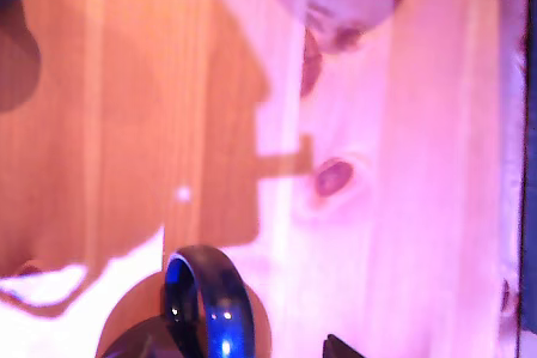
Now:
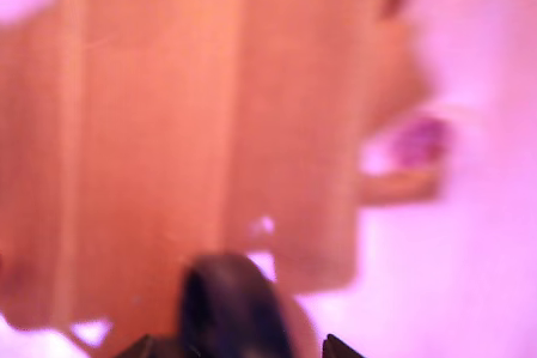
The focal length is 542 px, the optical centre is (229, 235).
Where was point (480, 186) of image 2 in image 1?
[375, 207]
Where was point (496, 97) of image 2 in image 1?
[380, 145]
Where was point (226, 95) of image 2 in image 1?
[197, 152]
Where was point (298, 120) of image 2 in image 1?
[247, 167]
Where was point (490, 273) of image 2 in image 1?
[389, 269]
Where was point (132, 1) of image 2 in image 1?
[131, 93]
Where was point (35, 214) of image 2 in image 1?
[67, 243]
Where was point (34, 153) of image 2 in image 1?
[66, 199]
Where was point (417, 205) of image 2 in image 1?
[333, 223]
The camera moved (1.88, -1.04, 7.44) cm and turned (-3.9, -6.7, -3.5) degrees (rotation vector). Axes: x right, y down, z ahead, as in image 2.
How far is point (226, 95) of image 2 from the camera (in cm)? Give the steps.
Match in image 1: (197, 152)
Lens distortion: small
Corrected for the turn = (197, 152) rotated by (3.9, 6.7, 3.5) degrees = (267, 114)
Shift in x = 267 − 226 = 41 px
Pixels from centre = 267 − 229 = 38 px
Depth = (focal length × move right − pixels from centre × move ahead) / shift = (542 × 1.88 − 38 × 7.44) / 41 = (1018.96 − 282.72) / 41 = 736.24 / 41 = 18.0 cm
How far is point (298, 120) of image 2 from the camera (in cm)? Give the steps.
Match in image 1: (247, 167)
Lens distortion: small
Corrected for the turn = (247, 167) rotated by (3.9, 6.7, 3.5) degrees = (317, 131)
Shift in x = 317 − 298 = 19 px
Pixels from centre = 317 − 229 = 88 px
Depth = (focal length × move right − pixels from centre × move ahead) / shift = (542 × 1.88 − 88 × 7.44) / 19 = (1018.96 − 654.72) / 19 = 364.24 / 19 = 19.2 cm
